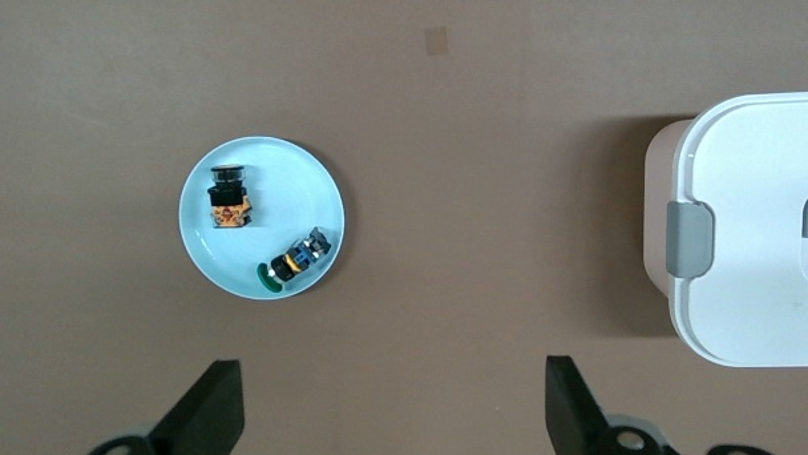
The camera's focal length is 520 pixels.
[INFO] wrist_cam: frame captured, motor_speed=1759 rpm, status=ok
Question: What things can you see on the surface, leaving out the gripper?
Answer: A plate, two toy figures and a lidded container.

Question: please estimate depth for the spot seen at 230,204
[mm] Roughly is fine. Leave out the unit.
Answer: 560

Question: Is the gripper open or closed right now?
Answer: It's open.

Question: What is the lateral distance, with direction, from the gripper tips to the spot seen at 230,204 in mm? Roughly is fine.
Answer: left: 207

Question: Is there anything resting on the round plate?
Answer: Yes, there are two small toy figures on it.

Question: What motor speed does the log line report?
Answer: The log line reports a motor speed of 1759 rpm.

